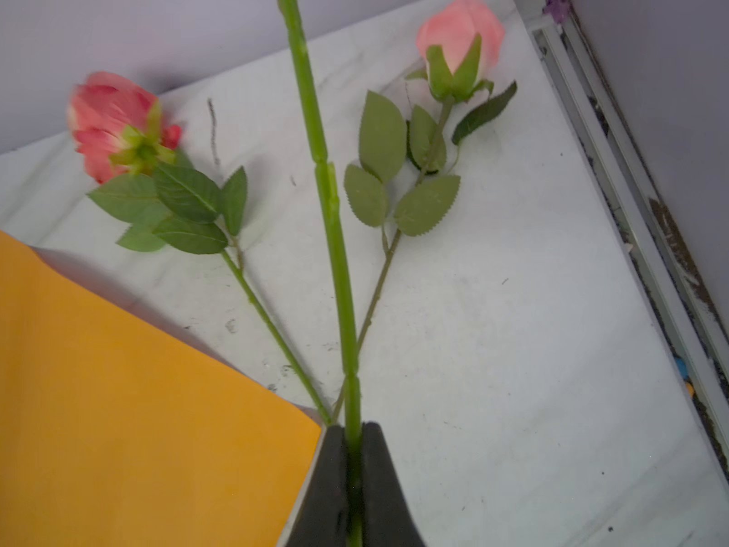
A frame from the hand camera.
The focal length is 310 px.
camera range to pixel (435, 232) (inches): 9.0
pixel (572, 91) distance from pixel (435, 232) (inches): 5.9
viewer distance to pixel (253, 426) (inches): 8.6
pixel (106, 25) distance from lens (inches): 9.3
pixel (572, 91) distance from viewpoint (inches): 9.5
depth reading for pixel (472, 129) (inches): 8.9
